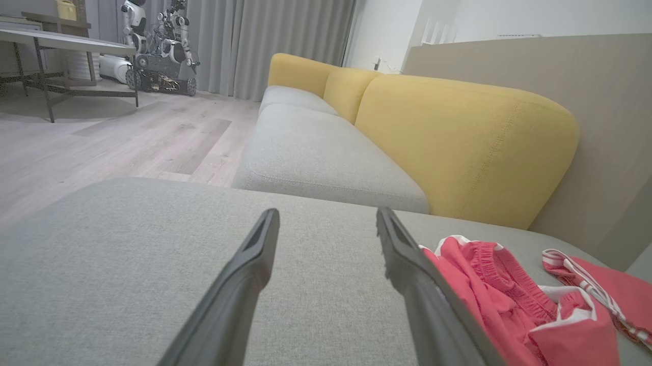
**Question:** Distance of the spot at x=581, y=253 from the lens?
A: 0.56 m
B: 1.02 m
**Answer:** A: 0.56 m

**Question:** Camera-to-spot at x=359, y=49 range?
A: 1.78 m
B: 2.75 m
C: 0.74 m
D: 1.15 m
**Answer:** B: 2.75 m

**Question:** Which lies at the greater depth: the spot at x=394, y=79 or the spot at x=196, y=92?
A: the spot at x=394, y=79
B: the spot at x=196, y=92
**Answer:** B: the spot at x=196, y=92

**Question:** How far is the spot at x=185, y=95 from me, looking through this camera?
A: 2.80 m
B: 1.50 m
**Answer:** A: 2.80 m

**Question:** Work out how far the spot at x=581, y=253 is from the spot at x=394, y=79.
A: 2.11 m
B: 0.26 m
C: 1.05 m
D: 0.52 m
**Answer:** C: 1.05 m

**Question:** What's the range from the camera to the spot at x=371, y=283?
A: 0.29 m
B: 0.18 m
**Answer:** A: 0.29 m

